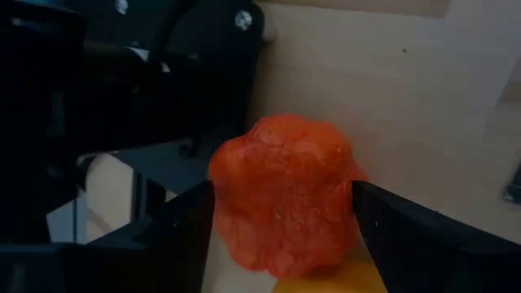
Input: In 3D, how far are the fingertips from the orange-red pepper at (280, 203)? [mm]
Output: 5 mm
